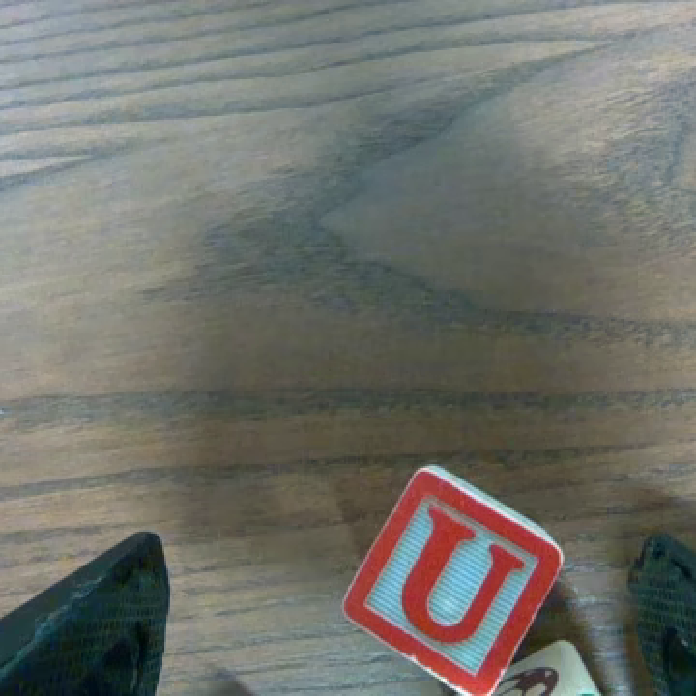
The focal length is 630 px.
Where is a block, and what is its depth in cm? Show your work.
Position in the image: (461, 567)
Edge pixels: (409, 658), (500, 502)
Apparent size = √((500 − 409)² + (658 − 502)²) = 181 px
True size ≈ 3.1 cm
Distance from the camera = focal length × true size ÷ apparent size = 630 × 3.1 ÷ 181 = 10.8 cm
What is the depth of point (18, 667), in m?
0.060
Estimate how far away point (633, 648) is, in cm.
13.2
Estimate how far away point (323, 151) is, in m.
0.160
